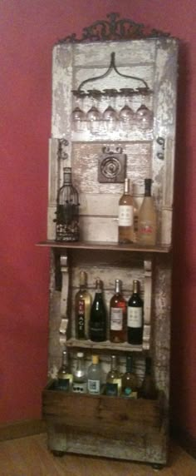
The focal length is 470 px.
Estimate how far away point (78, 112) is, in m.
2.021
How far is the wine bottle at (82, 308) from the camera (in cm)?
203.9
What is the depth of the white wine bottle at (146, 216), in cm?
193.6
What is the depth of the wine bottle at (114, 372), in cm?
201.0
